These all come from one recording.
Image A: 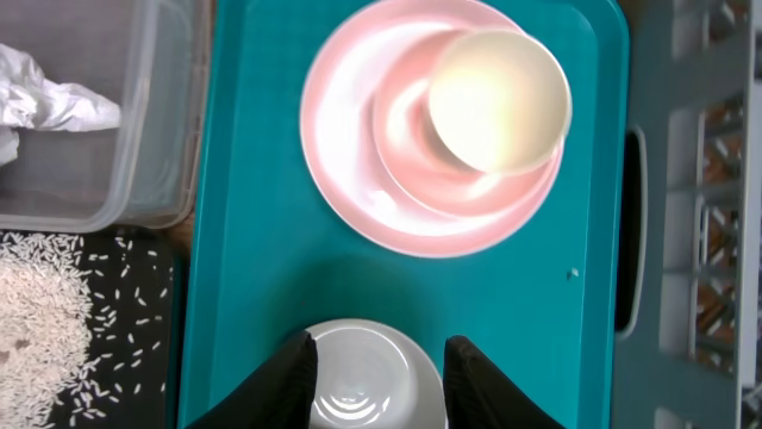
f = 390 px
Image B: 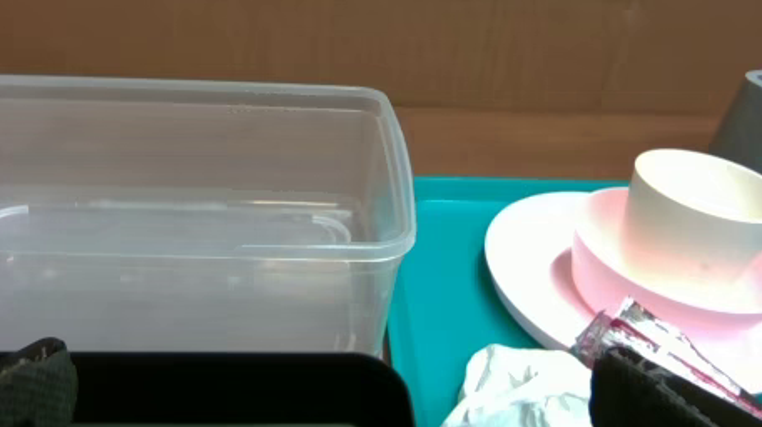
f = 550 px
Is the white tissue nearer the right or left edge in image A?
Left

